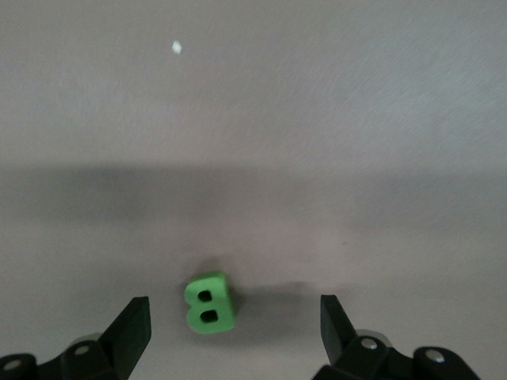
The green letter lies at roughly 16.6 cm from the camera.
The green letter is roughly 2.2 cm across.
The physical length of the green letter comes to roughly 3.1 cm.
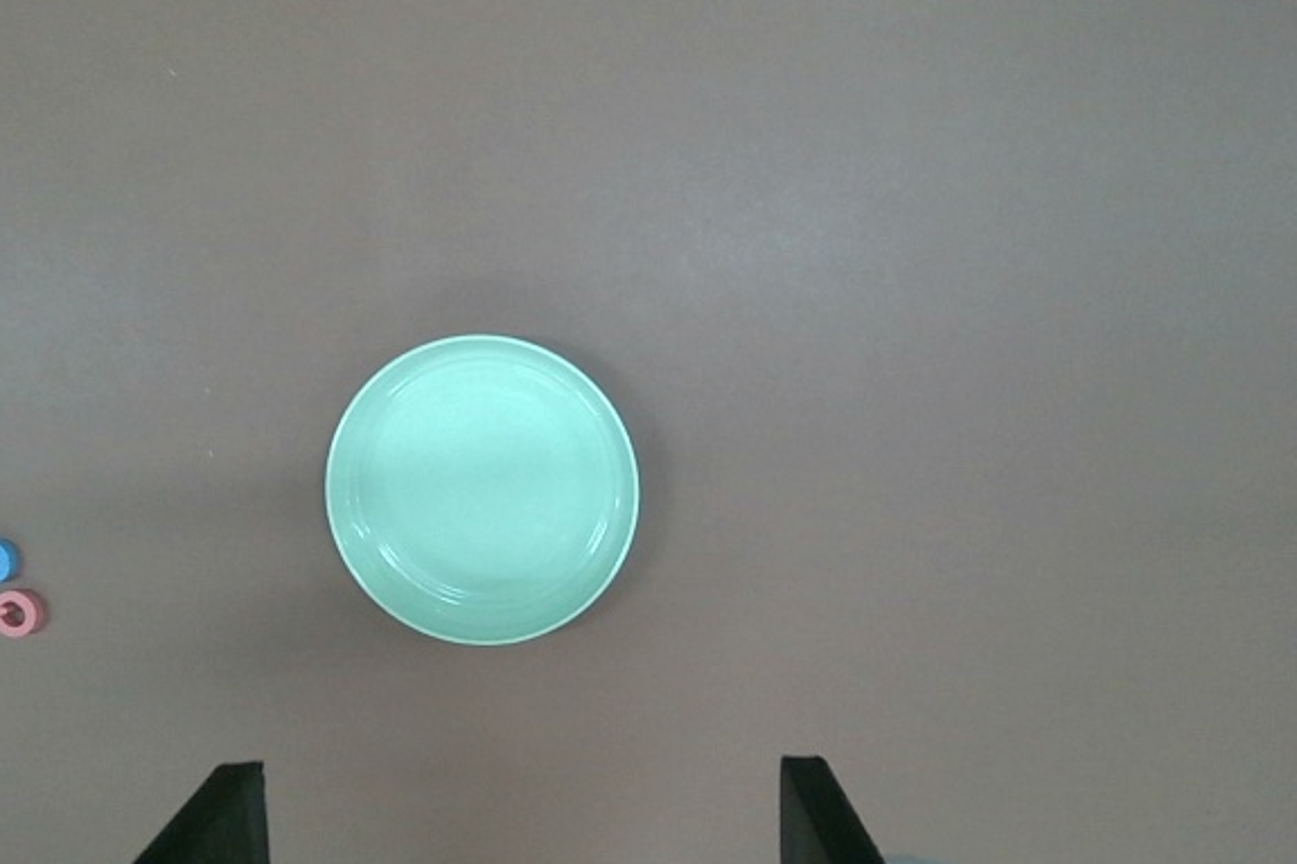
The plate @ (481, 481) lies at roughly 57.1 cm from the camera.
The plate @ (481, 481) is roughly 19.6 cm across.
